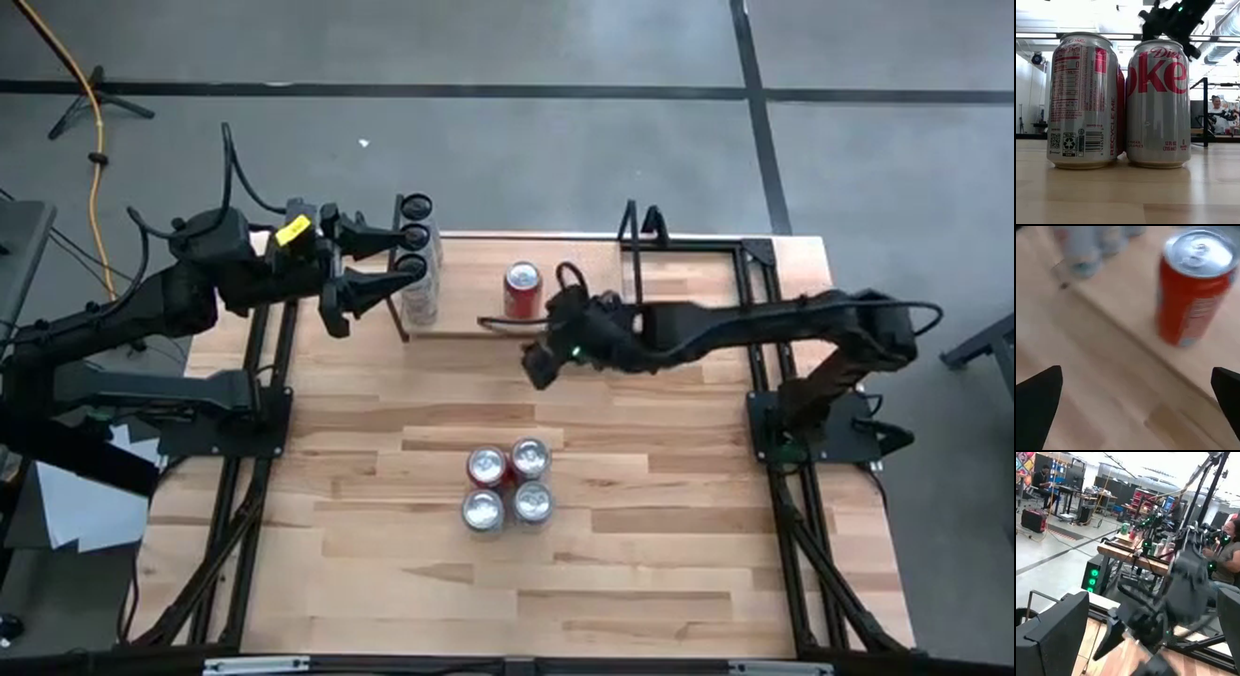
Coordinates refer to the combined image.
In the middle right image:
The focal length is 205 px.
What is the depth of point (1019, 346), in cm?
32.8
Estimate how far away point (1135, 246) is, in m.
0.33
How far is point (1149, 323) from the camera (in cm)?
27.3
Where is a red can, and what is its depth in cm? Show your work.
Pixel: (1194, 289)
Opposite edges: (1159, 279), (1226, 293)
Size in pixels = sqrt((1226 - 1159)^2 + (293 - 279)^2) = 68 px
Physical size ≈ 5.5 cm
Depth = focal length * physical size / size in pixels = 205 * 5.5 / 68 = 16.6 cm
